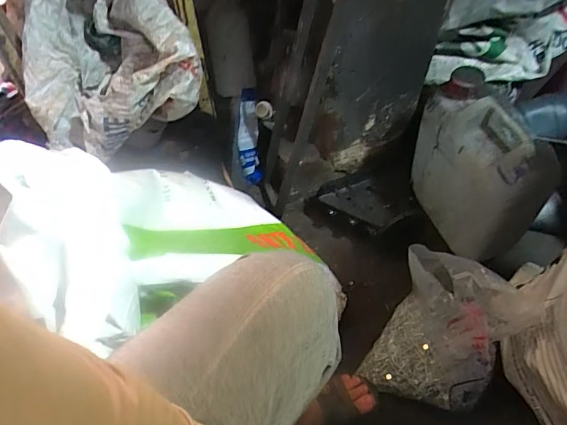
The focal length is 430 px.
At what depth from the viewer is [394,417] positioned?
68.9 centimetres

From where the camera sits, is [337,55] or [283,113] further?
[283,113]

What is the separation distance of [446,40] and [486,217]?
1.110 ft

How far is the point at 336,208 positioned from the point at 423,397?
0.387m

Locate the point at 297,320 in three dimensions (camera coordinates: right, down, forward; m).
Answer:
(0.011, 0.083, 0.327)

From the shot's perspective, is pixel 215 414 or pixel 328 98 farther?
pixel 328 98

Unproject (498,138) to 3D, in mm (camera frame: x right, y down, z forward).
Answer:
(331, -114, 654)

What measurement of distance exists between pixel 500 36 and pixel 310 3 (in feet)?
1.269

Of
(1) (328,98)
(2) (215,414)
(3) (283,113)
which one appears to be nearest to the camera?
(2) (215,414)

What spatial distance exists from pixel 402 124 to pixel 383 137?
0.153ft

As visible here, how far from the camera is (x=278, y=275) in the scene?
337mm

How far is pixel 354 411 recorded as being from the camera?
69.5cm

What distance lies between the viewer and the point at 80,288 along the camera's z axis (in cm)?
37.3

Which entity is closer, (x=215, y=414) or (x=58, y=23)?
(x=215, y=414)

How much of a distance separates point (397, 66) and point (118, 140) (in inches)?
19.78

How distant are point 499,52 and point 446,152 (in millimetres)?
236

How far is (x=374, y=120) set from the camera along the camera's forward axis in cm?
83.8

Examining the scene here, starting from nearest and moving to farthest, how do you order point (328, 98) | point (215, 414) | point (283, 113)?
1. point (215, 414)
2. point (328, 98)
3. point (283, 113)

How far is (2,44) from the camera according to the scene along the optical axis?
63.1cm

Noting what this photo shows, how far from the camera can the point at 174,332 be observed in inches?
12.94

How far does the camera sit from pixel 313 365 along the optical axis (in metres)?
0.350

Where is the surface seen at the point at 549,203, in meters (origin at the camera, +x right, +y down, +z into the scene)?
(0.587, -0.020, 0.936)

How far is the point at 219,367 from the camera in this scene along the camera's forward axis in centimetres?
31.2
